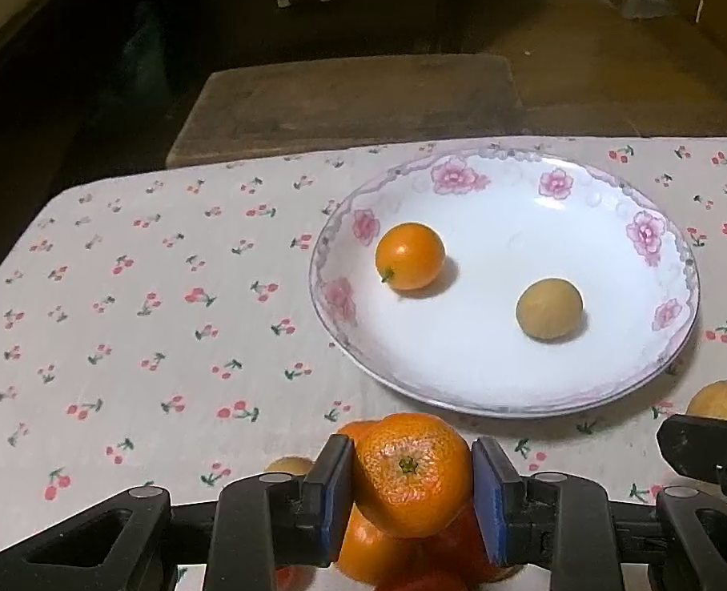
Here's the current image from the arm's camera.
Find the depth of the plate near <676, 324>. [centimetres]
23.7 centimetres

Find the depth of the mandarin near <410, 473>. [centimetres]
14.2 centimetres

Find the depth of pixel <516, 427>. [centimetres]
24.3 centimetres

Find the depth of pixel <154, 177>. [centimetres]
41.8 centimetres

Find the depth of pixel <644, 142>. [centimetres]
37.7 centimetres

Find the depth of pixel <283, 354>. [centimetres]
28.9 centimetres

